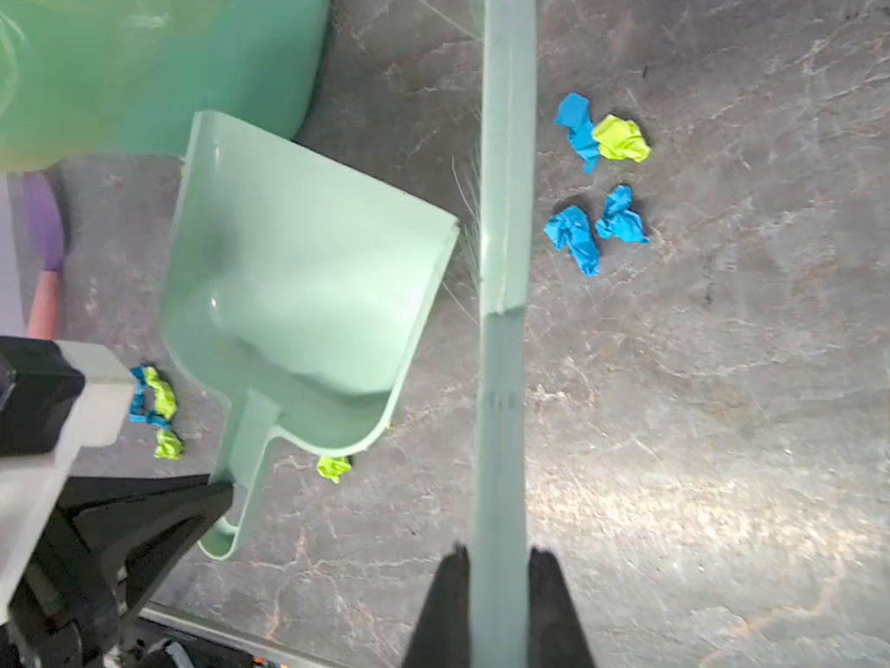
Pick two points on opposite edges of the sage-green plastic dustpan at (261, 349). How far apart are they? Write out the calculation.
Real size ≈ 16.7 cm
Edges: (215, 475), (332, 161)
Apparent size = √((332 - 215)² + (475 - 161)²) = 335 px
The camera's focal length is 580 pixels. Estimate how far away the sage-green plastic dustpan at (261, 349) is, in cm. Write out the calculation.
Distance = focal length · real size / apparent size = 580 · 16.7 / 335 = 28.9 cm
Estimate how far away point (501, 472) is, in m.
0.090
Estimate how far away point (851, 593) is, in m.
0.270
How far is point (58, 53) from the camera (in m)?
0.254
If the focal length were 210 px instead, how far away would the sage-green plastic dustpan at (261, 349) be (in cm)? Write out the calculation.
Distance = focal length · real size / apparent size = 210 · 16.7 / 335 = 10.5 cm
